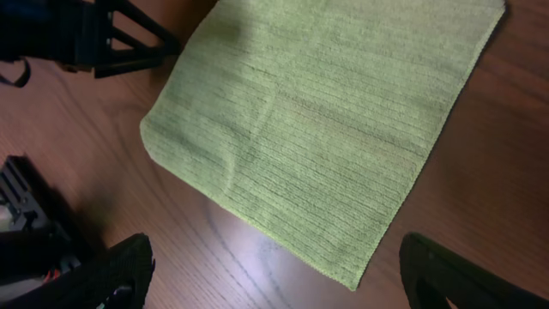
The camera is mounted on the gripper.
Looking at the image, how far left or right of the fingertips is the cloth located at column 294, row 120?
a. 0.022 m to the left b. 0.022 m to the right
b
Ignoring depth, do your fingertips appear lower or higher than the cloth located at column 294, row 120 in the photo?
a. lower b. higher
a
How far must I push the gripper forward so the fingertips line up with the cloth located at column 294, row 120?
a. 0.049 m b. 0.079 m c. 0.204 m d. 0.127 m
c
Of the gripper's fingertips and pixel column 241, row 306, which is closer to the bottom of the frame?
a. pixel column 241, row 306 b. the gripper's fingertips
a
